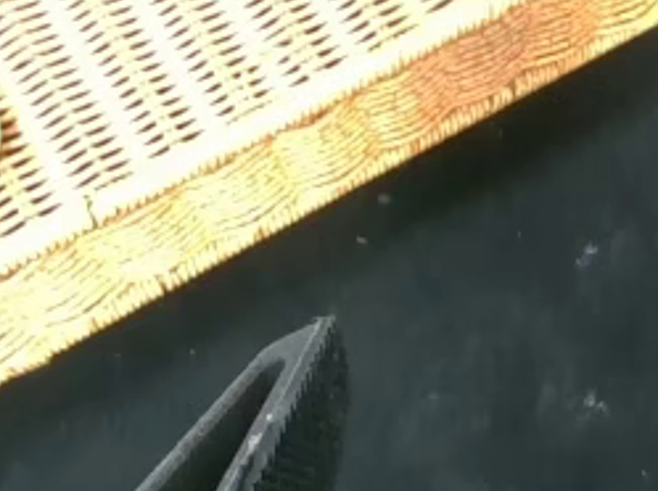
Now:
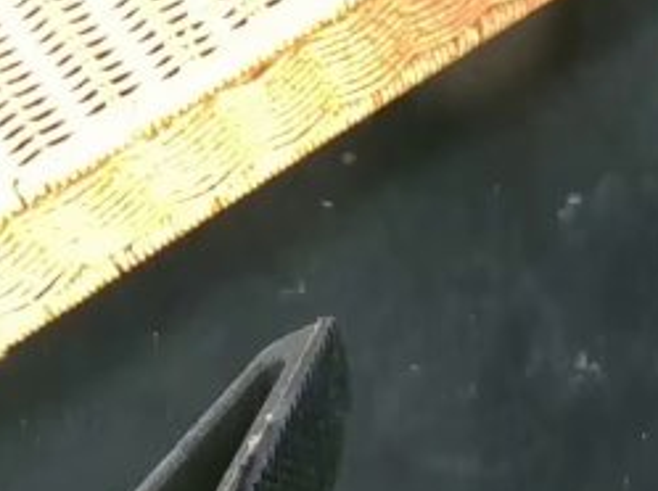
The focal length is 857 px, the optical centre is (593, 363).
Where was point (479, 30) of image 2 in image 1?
[513, 90]
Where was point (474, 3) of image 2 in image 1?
[511, 66]
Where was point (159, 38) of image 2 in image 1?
[217, 78]
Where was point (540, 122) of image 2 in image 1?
[563, 177]
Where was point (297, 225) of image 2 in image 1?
[332, 258]
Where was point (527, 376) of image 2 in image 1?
[538, 410]
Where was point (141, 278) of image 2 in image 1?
[183, 297]
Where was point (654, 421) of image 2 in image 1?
[654, 459]
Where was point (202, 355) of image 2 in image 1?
[234, 373]
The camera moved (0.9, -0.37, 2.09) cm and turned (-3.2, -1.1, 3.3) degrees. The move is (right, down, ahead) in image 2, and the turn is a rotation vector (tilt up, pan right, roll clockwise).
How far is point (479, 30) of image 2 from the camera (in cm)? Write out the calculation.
Match in image 1: (513, 90)
Lens distortion: small
With the camera's turn undone = (513, 90) rotated by (3.2, 1.1, -3.3) degrees = (511, 42)
Disparity in x = 511 - 479 = 32 px
Pixels from centre = 511 - 593 = -82 px
Depth = (focal length * move right - pixels from centre * move ahead) / disparity = (857 * 0.9 - (-82) * 2.09) / 32 = (771.3 - (-171.38)) / 32 = 942.68 / 32 = 29.5 cm
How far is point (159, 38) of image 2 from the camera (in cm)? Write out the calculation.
Match in image 1: (217, 78)
Lens distortion: small
With the camera's turn undone = (217, 78) rotated by (3.2, 1.1, -3.3) degrees = (212, 49)
Disparity in x = 212 - 159 = 53 px
Pixels from centre = 212 - 593 = -381 px
Depth = (focal length * move right - pixels from centre * move ahead) / disparity = (857 * 0.9 - (-381) * 2.09) / 53 = (771.3 - (-796.29)) / 53 = 1567.59 / 53 = 29.6 cm
